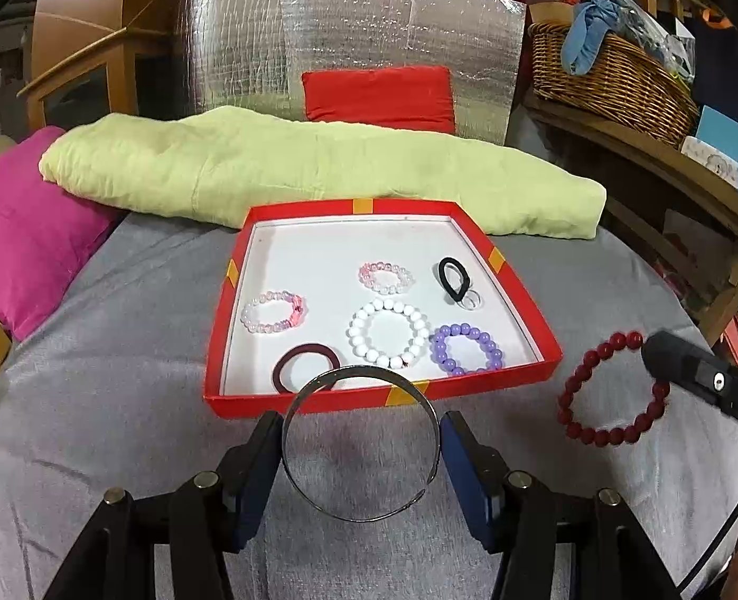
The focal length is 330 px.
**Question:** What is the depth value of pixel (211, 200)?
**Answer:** Looking through the camera, pixel (211, 200) is about 34.5 cm away.

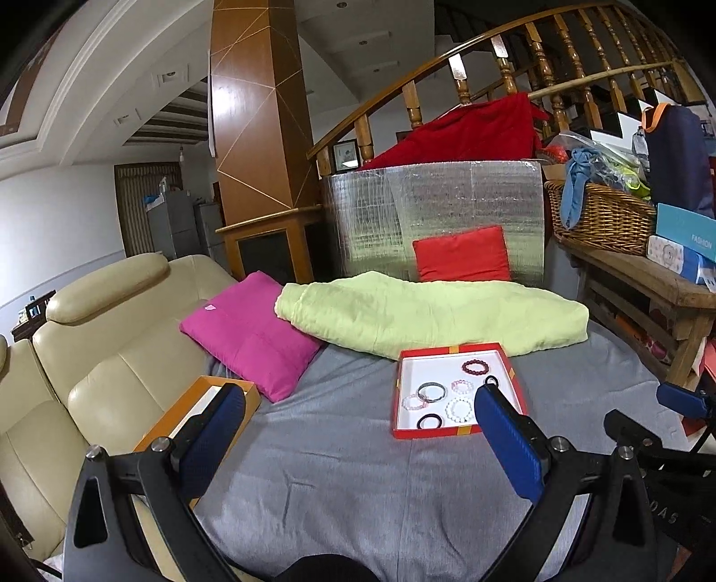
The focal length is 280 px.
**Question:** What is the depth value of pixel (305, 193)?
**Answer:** Looking through the camera, pixel (305, 193) is about 117.2 cm away.

